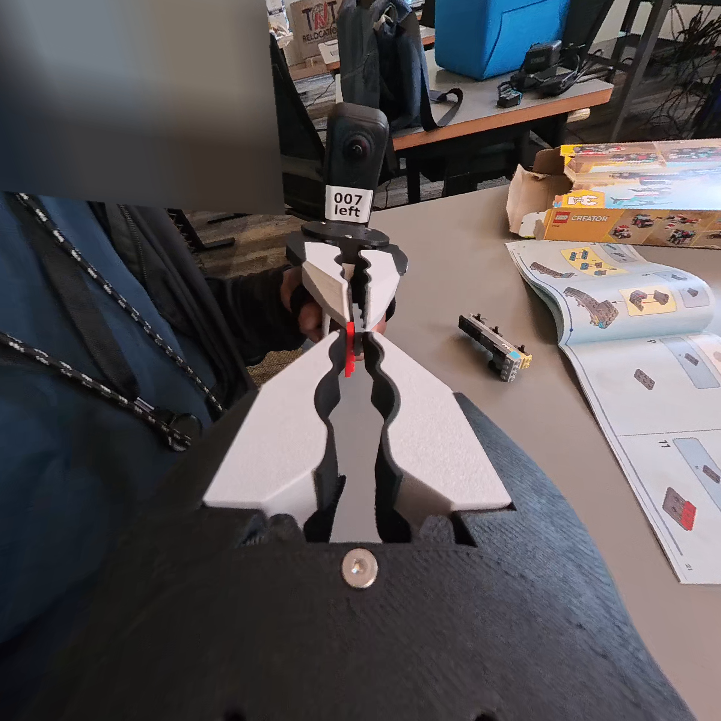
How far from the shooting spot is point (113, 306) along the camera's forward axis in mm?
231

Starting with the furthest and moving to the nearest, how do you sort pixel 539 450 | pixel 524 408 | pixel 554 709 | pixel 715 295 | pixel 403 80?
pixel 403 80, pixel 715 295, pixel 524 408, pixel 539 450, pixel 554 709

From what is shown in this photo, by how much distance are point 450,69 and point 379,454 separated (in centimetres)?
166.0

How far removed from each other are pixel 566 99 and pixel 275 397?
115.9 cm

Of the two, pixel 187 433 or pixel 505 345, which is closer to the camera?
pixel 187 433

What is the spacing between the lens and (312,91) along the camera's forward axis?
16.227 ft

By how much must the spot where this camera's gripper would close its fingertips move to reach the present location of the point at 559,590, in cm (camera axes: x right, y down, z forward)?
(3.6, 5.4, -10.1)

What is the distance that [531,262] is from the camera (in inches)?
15.30

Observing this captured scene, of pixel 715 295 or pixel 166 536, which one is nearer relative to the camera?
pixel 166 536

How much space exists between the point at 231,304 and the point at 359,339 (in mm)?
240

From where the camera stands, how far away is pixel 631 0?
2282mm

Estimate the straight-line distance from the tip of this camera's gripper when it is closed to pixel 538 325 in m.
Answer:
0.26

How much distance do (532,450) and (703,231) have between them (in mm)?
339

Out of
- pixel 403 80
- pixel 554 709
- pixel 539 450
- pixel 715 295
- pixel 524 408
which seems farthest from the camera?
pixel 403 80

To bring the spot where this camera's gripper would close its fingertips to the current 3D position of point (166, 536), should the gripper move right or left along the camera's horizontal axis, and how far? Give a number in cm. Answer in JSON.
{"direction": "left", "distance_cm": 3.5}

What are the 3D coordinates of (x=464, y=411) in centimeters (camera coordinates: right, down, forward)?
(3.1, 1.5, 8.9)

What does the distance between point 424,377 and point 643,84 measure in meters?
3.01

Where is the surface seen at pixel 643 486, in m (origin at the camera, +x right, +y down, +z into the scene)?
(0.208, 0.093, 0.222)

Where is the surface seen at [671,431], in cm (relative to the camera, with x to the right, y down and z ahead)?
(24.7, 5.7, 24.0)

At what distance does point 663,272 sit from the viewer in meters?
0.31

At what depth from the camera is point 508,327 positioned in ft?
1.10

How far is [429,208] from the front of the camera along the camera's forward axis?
52.3cm

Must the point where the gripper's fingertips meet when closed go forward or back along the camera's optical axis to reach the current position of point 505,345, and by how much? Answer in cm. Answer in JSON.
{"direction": "forward", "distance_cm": 13.9}

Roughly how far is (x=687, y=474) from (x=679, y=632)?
10.3 centimetres

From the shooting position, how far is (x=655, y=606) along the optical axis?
0.605 ft

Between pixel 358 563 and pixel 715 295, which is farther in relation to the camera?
pixel 715 295

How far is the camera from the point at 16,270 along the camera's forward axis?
0.597 feet
